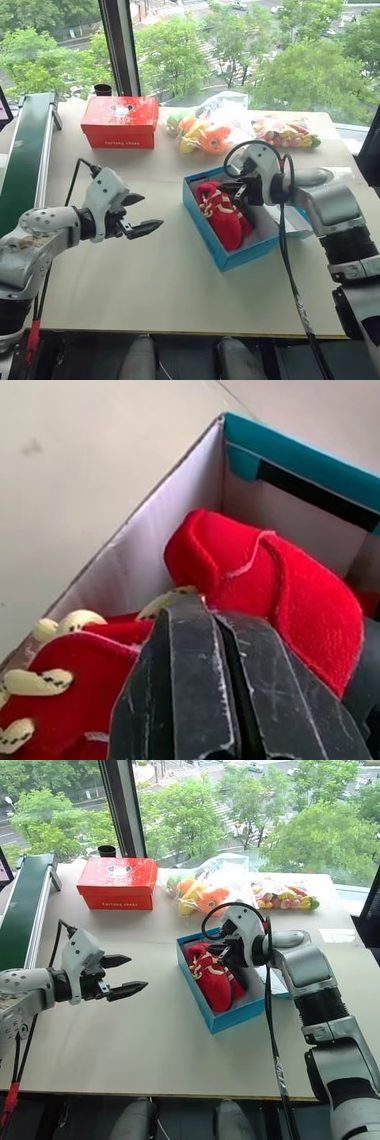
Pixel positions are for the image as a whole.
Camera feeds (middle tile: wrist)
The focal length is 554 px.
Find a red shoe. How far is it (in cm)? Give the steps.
Pixel: (266, 580)
Edge pixels: (180, 527), (358, 649)
Size in pixels = √((358 - 180)² + (649 - 527)²) = 216 px
True size ≈ 5.5 cm
Distance = focal length · true size / size in pixels = 554 · 5.5 / 216 = 14.1 cm
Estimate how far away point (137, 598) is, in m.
0.177
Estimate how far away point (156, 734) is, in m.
0.065
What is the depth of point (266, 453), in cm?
16.6
